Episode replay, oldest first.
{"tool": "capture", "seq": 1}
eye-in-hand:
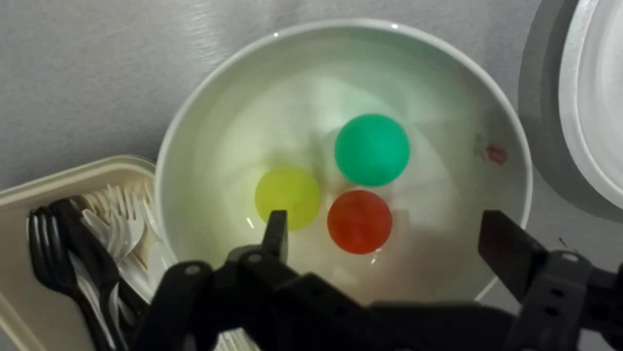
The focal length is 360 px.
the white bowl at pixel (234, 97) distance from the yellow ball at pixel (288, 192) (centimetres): 6
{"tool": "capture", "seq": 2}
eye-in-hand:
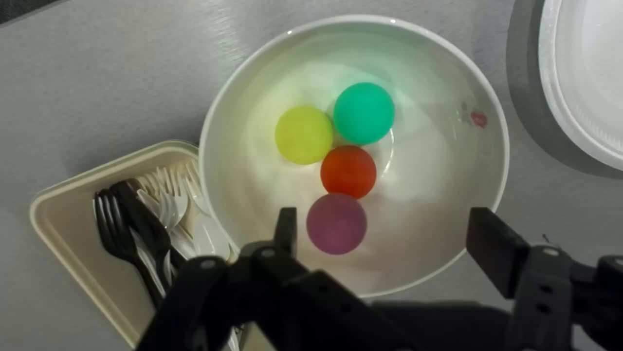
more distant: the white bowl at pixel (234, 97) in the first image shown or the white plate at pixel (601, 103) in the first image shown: white plate
